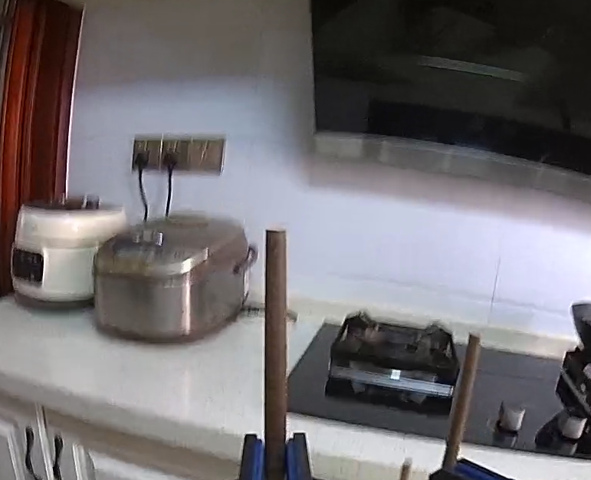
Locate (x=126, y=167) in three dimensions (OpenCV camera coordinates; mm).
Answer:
(-443, -206, 1202)

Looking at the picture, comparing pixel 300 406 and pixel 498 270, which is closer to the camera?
pixel 300 406

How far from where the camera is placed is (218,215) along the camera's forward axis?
1156 mm

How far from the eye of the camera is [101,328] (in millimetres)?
868

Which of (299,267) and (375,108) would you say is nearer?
(375,108)

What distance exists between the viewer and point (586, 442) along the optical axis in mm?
550

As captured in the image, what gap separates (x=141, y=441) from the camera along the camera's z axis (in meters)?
0.602

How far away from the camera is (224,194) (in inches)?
45.19

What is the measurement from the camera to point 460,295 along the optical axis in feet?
3.416

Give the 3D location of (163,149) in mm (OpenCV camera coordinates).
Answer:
(-332, -241, 1172)

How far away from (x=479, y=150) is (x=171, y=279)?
640 mm

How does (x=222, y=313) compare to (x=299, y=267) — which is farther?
(x=299, y=267)

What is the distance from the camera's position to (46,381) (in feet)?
2.034

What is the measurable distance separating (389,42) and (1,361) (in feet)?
2.894

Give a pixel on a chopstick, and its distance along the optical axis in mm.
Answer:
(275, 366), 139 mm

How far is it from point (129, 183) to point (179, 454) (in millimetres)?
814

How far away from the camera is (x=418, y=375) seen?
0.720m

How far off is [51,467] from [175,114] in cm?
86.8
